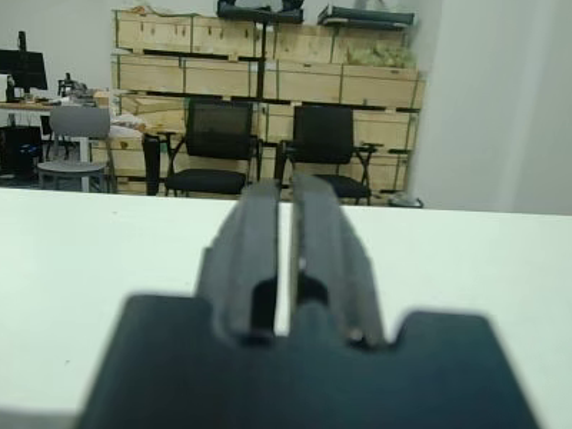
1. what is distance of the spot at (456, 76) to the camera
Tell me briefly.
The scene depth at the spot at (456, 76) is 9.7 ft.
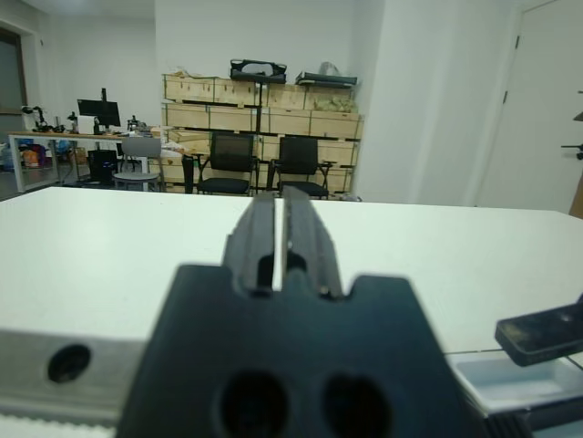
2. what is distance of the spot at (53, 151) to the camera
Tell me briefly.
The scene depth at the spot at (53, 151) is 11.8 ft.
